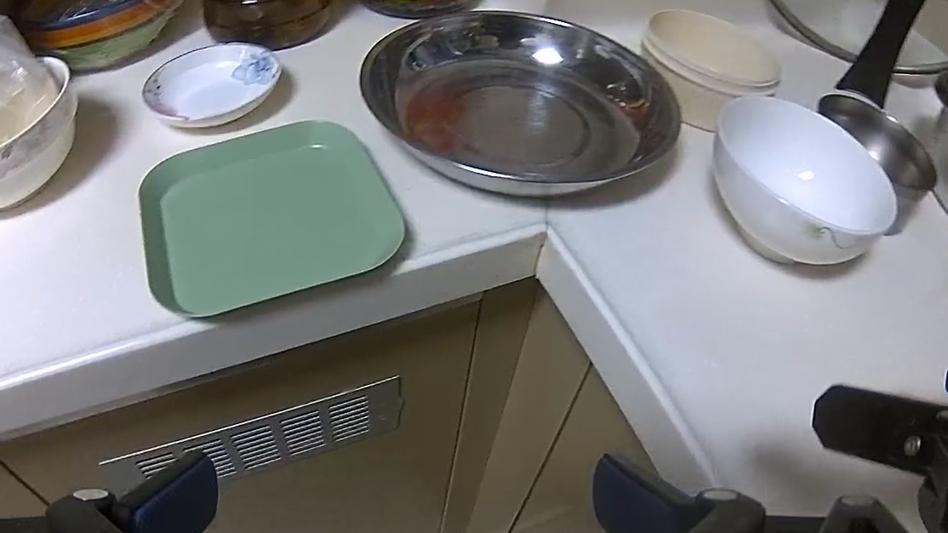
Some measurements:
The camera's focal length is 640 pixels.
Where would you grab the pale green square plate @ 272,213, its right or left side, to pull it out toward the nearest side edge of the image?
left
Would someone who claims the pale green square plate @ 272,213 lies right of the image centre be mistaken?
yes
